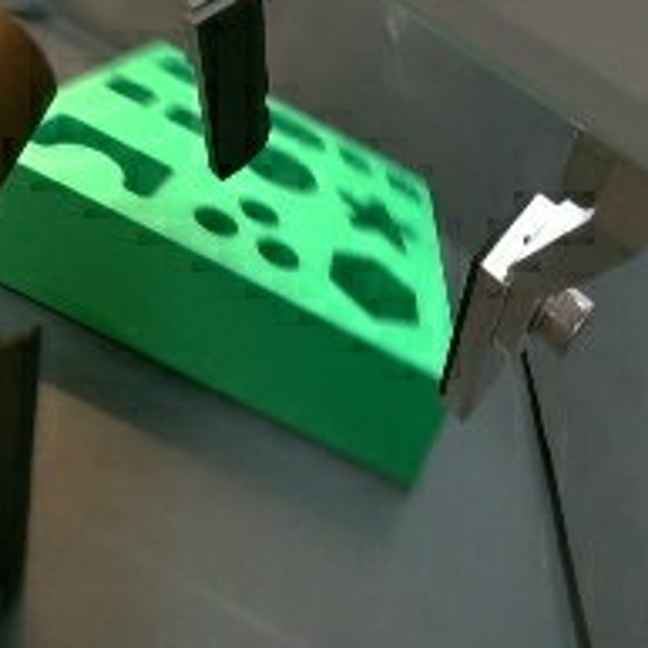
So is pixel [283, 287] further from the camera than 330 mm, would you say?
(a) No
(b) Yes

a

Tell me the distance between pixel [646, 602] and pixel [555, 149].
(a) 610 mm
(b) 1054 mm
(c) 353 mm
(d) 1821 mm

c

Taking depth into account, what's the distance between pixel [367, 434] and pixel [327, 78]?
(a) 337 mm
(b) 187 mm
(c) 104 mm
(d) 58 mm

a

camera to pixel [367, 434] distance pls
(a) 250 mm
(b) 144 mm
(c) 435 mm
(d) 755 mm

a

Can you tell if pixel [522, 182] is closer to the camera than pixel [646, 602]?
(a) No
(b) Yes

a

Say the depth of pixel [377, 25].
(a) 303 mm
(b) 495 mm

b

